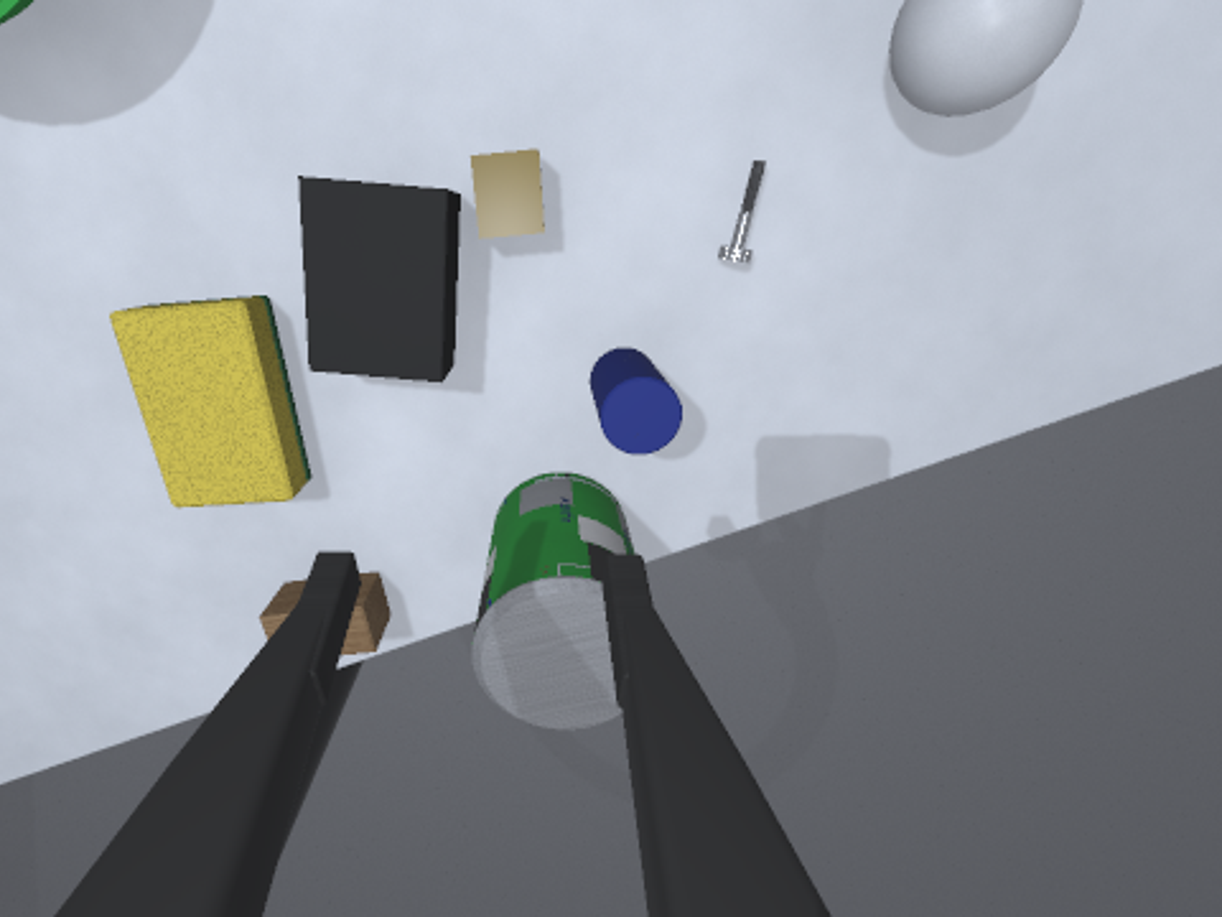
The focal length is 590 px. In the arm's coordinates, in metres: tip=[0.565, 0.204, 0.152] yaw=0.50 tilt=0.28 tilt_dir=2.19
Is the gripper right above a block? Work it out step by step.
Block: at (507, 194)
Where the gripper would land: (516, 389)
Gap right in the image ≈ -0.003 m
Gap up in the image ≈ 0.091 m
Image right, in the arm's axes = (cos(yaw), sin(yaw)) = (cos(0.50), sin(0.50)) = (0.878, 0.479)
Image up, in the arm's axes = (-sin(yaw), cos(yaw)) = (-0.479, 0.878)
Move = gap right · image right + gap up · image up = -0.003 · (0.878, 0.479) + 0.091 · (-0.479, 0.878) = (-0.046, 0.078) m
New position = tip + move = (0.565, 0.204) + (-0.046, 0.078) = (0.519, 0.282) m
Length of the move = √((-0.046)² + 0.078²) = 0.091 m
Lined up (within 0.02 m)? 0.091 ≥ 0.02, so no
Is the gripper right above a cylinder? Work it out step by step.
Cylinder: at (635, 401)
Where the gripper would land: (516, 389)
Gap right in the image ≈ 0.051 m
Gap up in the image ≈ 0.013 m (measured in the arm's xy plane; from this camera angle, the point appears below the landing spot)
Image right, in the arm's axes = (cos(yaw), sin(yaw)) = (cos(0.50), sin(0.50)) = (0.878, 0.479)
Image up, in the arm's axes = (-sin(yaw), cos(yaw)) = (-0.479, 0.878)
Move = gap right · image right + gap up · image up = 0.051 · (0.878, 0.479) + 0.013 · (-0.479, 0.878) = (0.039, 0.036) m
New position = tip + move = (0.565, 0.204) + (0.039, 0.036) = (0.604, 0.240) m
Length of the move = √(0.039² + 0.036²) = 0.053 m
Lined up (within 0.02 m)? 0.053 ≥ 0.02, so no
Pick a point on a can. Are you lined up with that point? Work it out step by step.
Can: at (551, 602)
Where the gripper would land: (516, 389)
Gap right in the image ≈ 0.019 m
Gap up in the image ≈ -0.051 m
Image right, in the arm's axes = (cos(yaw), sin(yaw)) = (cos(0.50), sin(0.50)) = (0.878, 0.479)
Image up, in the arm's axes = (-sin(yaw), cos(yaw)) = (-0.479, 0.878)
Move = gap right · image right + gap up · image up = 0.019 · (0.878, 0.479) + (-0.051) · (-0.479, 0.878) = (0.041, -0.036) m
New position = tip + move = (0.565, 0.204) + (0.041, -0.036) = (0.606, 0.168) m
Length of the move = √(0.041² + (-0.036)²) = 0.055 m
Lined up (within 0.02 m)? 0.055 ≥ 0.02, so no
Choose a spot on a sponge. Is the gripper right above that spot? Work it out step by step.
Sponge: at (215, 398)
Where the gripper would land: (516, 389)
Gap right in the image ≈ -0.142 m
Gap up in the image ≈ 0.000 m
Image right, in the arm's axes = (cos(yaw), sin(yaw)) = (cos(0.50), sin(0.50)) = (0.878, 0.479)
Image up, in the arm's axes = (-sin(yaw), cos(yaw)) = (-0.479, 0.878)
Move = gap right · image right + gap up · image up = -0.142 · (0.878, 0.479) + 0.000 · (-0.479, 0.878) = (-0.125, -0.068) m
New position = tip + move = (0.565, 0.204) + (-0.125, -0.068) = (0.440, 0.136) m
Length of the move = √((-0.125)² + (-0.068)²) = 0.142 m
Lined up (within 0.02 m)? 0.142 ≥ 0.02, so no
